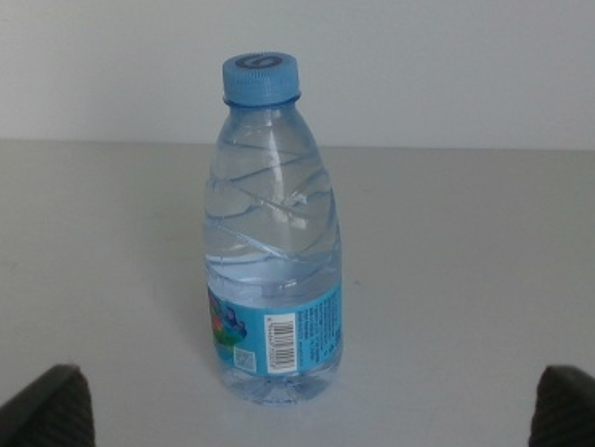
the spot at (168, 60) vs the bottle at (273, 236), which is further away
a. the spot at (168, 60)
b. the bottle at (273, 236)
a
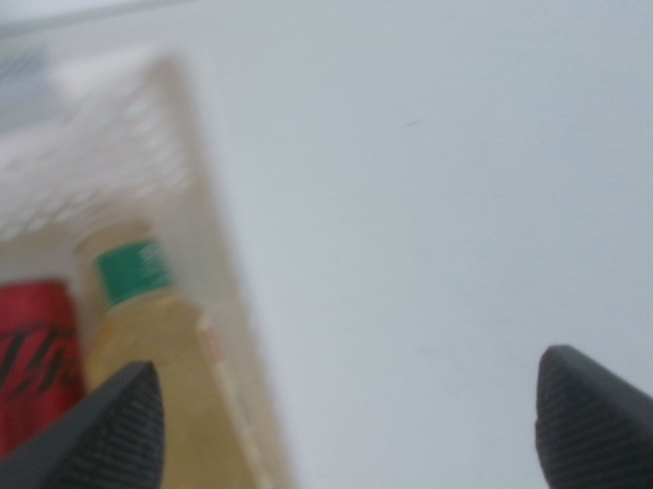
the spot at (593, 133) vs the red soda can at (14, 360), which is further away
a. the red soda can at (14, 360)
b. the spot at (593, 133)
b
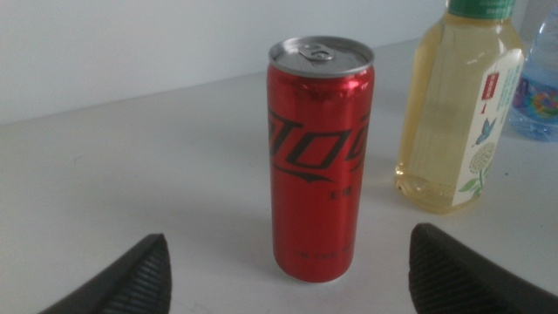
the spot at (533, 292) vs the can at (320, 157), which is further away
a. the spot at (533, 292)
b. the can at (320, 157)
b
